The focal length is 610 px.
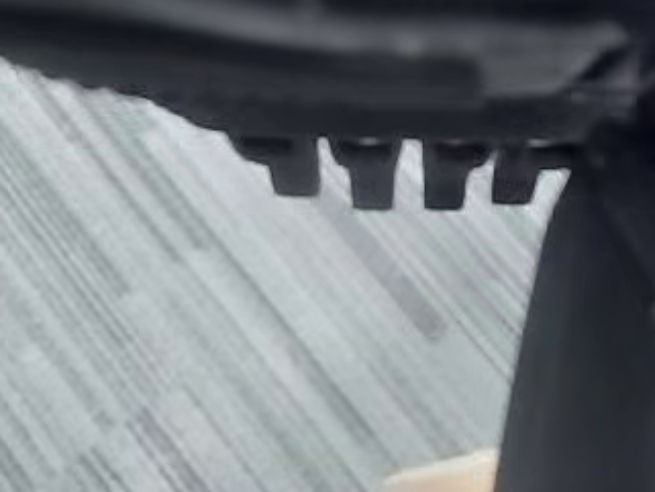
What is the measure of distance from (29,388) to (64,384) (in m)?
0.023

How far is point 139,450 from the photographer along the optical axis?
527mm

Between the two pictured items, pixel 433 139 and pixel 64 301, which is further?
pixel 64 301

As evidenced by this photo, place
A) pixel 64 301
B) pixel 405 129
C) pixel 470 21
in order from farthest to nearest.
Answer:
pixel 64 301, pixel 405 129, pixel 470 21

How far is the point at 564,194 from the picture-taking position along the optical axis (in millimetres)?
57

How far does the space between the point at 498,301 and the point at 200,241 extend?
1.021 feet

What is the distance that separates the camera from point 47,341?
540 mm

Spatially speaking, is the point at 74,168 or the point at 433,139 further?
the point at 74,168

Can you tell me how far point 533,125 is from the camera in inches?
2.25

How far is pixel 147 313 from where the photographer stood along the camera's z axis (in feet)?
1.846

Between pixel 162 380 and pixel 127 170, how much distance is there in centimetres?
19.5

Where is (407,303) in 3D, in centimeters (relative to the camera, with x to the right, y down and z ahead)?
(8.1, 6.0, 61.9)

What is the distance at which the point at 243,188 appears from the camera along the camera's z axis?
24.39 inches

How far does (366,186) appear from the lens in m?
0.148

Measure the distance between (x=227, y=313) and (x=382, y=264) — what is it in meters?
0.158

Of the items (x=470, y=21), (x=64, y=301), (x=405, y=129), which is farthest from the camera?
(x=64, y=301)

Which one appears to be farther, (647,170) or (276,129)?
(276,129)

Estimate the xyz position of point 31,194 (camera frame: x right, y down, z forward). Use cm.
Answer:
(-25.0, -4.5, 57.5)

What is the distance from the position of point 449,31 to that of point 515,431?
41mm

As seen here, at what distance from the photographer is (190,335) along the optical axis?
1.850 feet

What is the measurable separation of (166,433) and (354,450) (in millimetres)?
159

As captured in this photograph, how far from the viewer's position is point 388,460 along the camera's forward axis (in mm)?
567

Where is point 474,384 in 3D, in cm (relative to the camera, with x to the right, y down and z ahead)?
(14.8, 14.2, 60.7)
